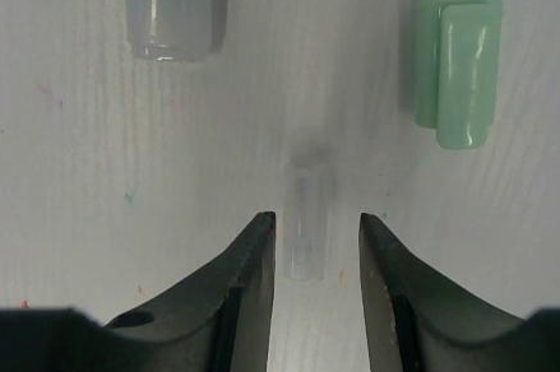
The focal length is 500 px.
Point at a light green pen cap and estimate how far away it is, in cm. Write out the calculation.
Position in the image: (458, 18)
Edge pixels: (416, 66), (496, 66)
Apparent size = 496 - 416 = 80 px
Actual size ≈ 2.2 cm
Distance = focal length · actual size / apparent size = 500 · 2.2 / 80 = 13.8 cm
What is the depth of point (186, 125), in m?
0.158
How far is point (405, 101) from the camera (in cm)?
15.7
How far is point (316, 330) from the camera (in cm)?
18.9
